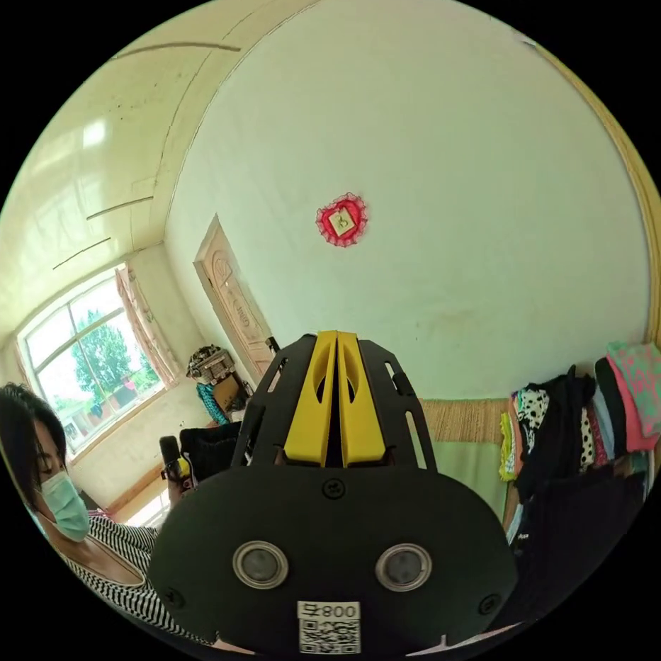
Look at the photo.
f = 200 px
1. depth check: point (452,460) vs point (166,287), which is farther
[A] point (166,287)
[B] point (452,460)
[A] point (166,287)
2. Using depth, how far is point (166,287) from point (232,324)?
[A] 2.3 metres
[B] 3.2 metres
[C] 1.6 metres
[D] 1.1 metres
[C] 1.6 metres
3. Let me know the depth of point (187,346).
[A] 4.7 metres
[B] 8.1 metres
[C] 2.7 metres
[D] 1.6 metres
[C] 2.7 metres
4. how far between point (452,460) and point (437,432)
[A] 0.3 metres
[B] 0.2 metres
[B] 0.2 metres
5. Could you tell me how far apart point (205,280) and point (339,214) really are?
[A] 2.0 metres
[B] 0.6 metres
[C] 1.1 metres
[A] 2.0 metres
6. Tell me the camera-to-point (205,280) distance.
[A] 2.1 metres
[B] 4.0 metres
[A] 2.1 metres
